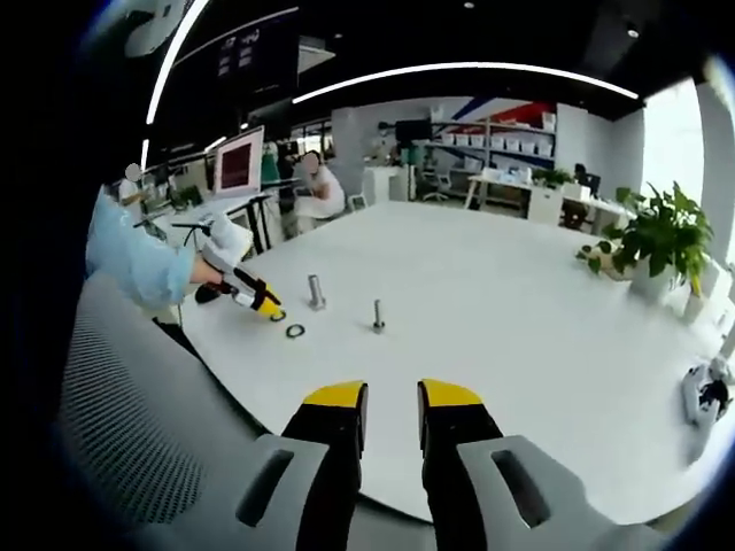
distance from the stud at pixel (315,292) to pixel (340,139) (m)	6.44
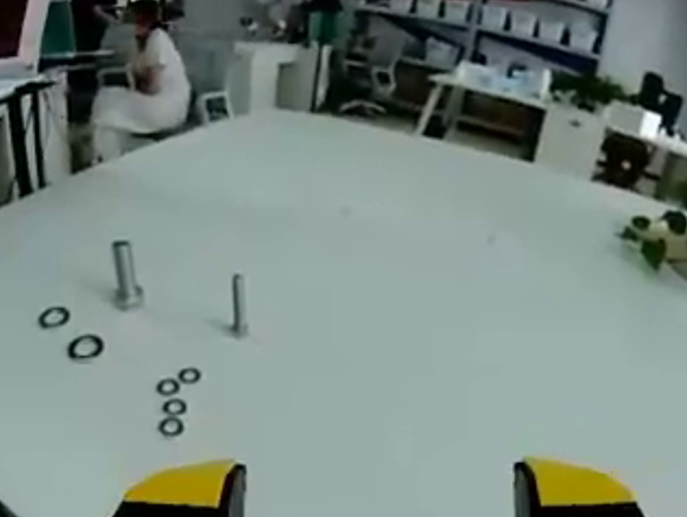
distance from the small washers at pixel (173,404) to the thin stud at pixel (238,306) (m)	0.11
